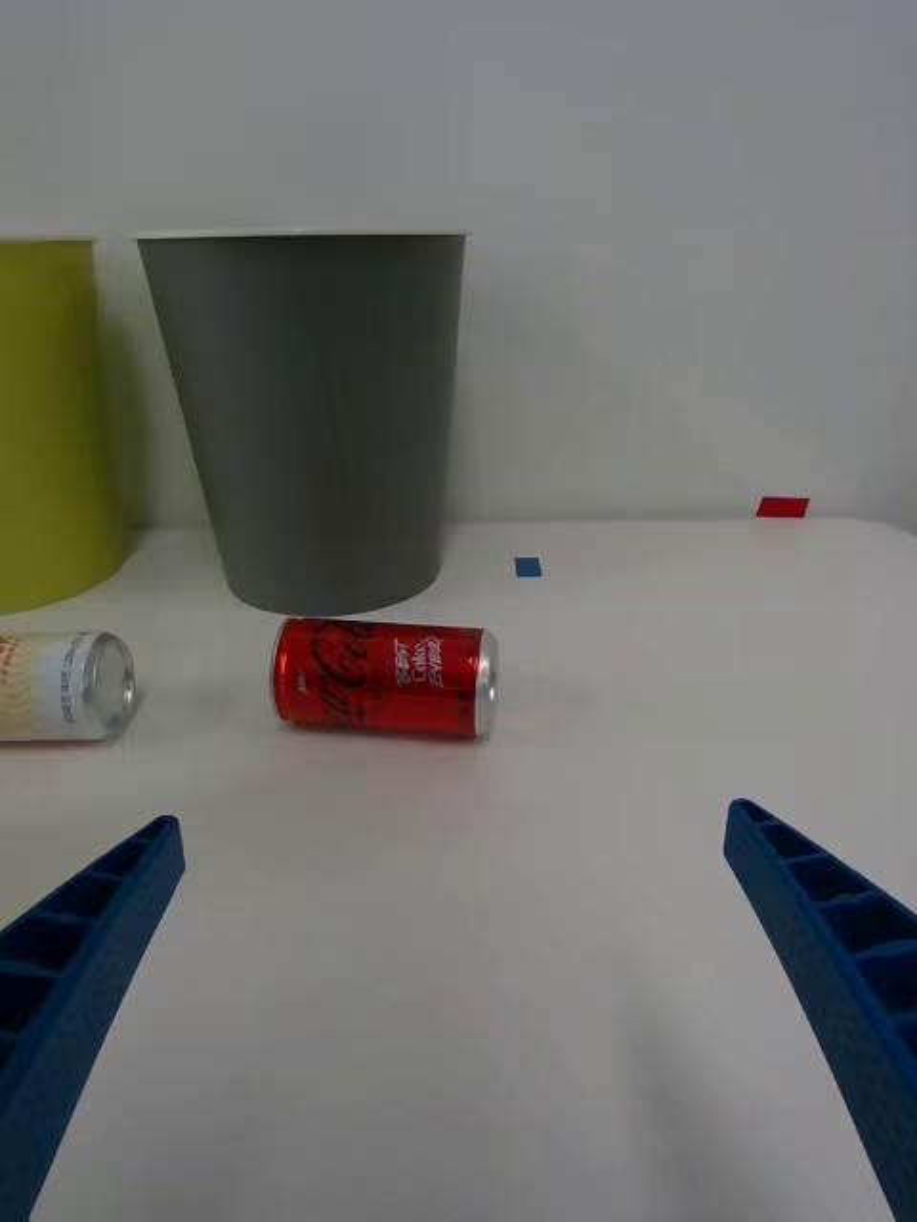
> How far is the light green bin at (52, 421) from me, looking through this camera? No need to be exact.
0.48 metres, roughly.
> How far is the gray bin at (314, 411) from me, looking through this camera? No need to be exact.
0.43 metres, roughly.
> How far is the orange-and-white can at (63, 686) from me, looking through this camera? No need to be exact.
0.34 metres, roughly.
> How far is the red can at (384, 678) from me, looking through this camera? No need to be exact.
0.35 metres, roughly.
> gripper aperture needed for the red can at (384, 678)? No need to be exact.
Just about 0.05 metres.
